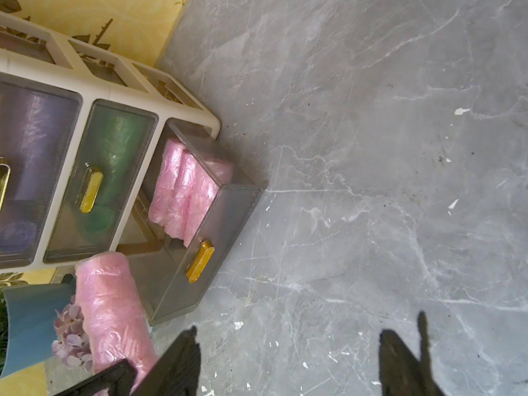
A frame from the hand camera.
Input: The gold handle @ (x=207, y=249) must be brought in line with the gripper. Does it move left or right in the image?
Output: Right
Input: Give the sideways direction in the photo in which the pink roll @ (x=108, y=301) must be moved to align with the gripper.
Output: Right
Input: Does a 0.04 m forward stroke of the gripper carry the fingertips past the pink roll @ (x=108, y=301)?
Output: Nope
